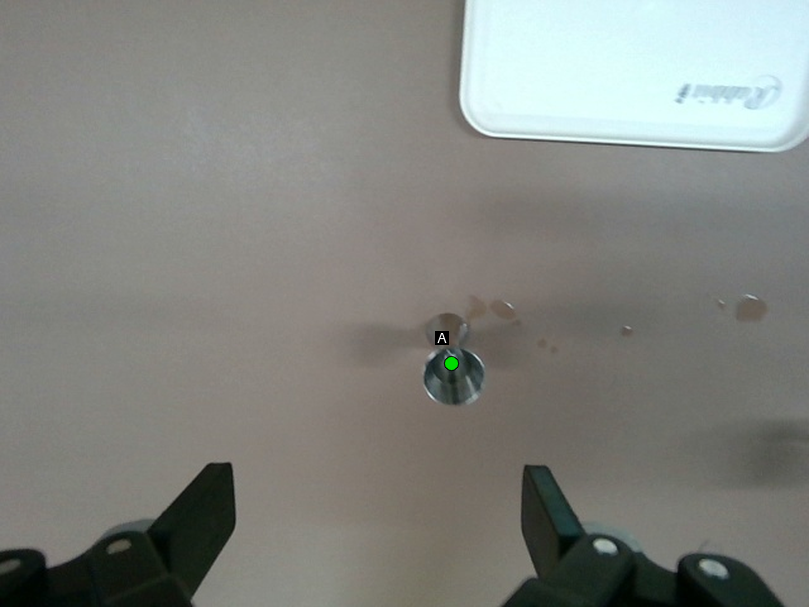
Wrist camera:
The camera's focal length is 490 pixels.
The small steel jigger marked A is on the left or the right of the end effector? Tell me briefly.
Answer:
Right, no doubt.
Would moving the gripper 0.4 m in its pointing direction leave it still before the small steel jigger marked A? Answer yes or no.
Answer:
No.
